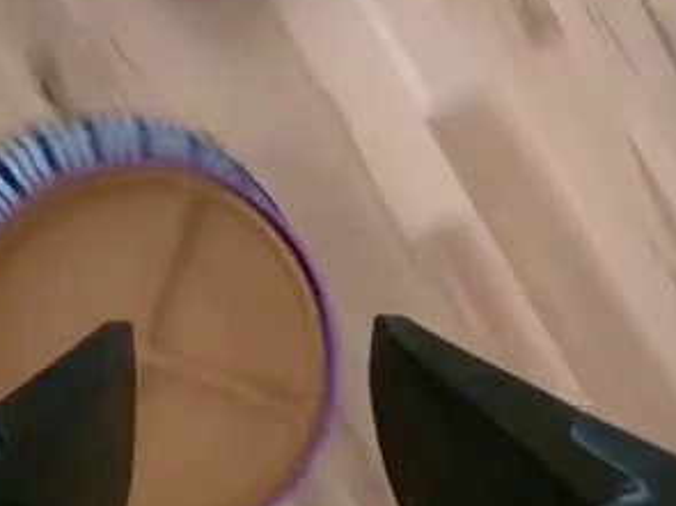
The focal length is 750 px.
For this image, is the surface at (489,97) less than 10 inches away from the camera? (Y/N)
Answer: N
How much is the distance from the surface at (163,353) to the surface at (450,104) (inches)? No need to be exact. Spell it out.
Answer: eight inches
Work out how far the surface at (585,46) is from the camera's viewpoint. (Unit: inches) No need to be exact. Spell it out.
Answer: seventeen inches
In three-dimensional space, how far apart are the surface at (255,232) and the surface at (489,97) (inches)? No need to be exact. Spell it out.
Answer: six inches
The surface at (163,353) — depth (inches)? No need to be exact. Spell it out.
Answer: fifteen inches
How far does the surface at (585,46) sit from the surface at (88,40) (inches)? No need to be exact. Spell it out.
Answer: eleven inches
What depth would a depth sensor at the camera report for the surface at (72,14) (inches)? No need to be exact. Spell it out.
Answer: fifteen inches
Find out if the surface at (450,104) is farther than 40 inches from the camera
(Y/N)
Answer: N
